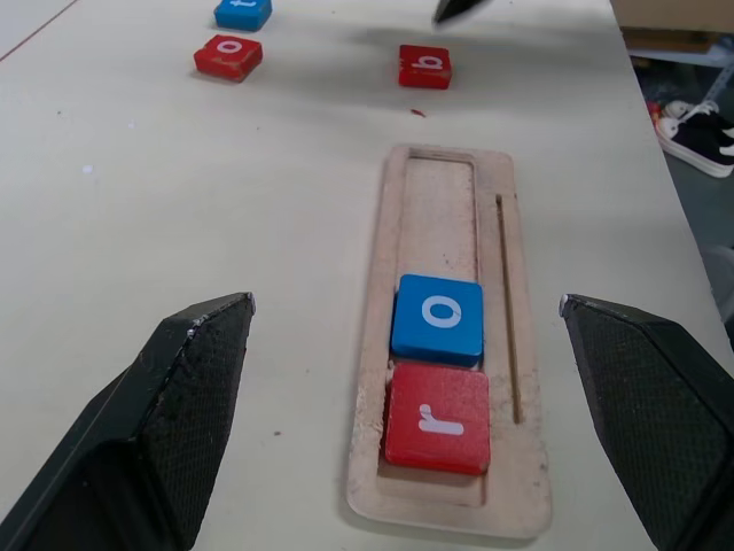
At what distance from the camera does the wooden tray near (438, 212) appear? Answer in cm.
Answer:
20
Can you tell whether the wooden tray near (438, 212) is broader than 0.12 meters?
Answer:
no
